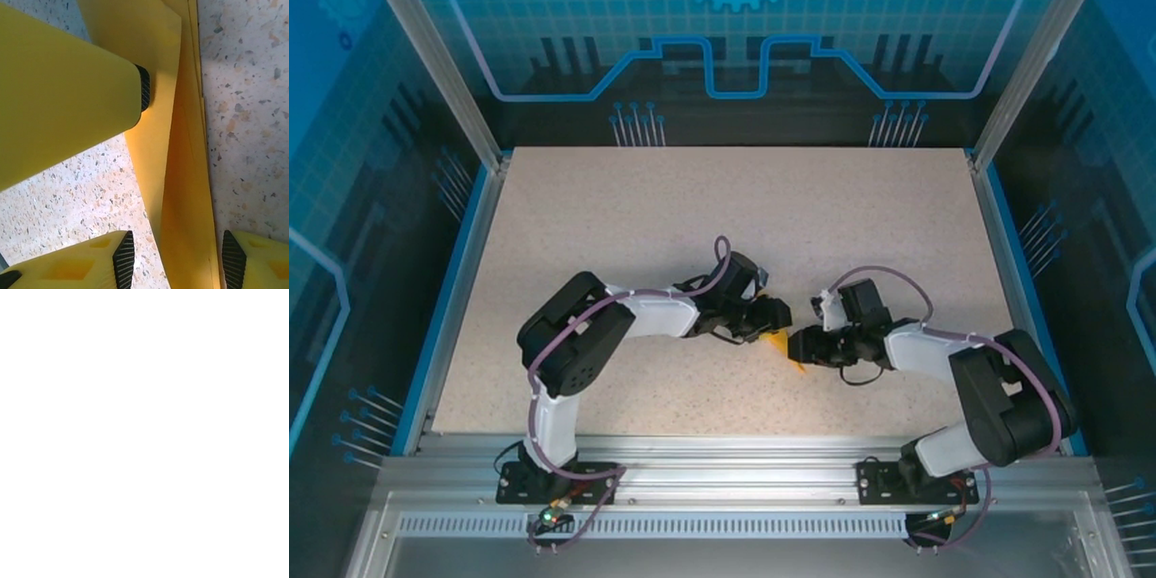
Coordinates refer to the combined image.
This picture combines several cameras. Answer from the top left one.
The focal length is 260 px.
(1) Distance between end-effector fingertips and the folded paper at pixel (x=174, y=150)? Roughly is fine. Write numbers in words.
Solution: three centimetres
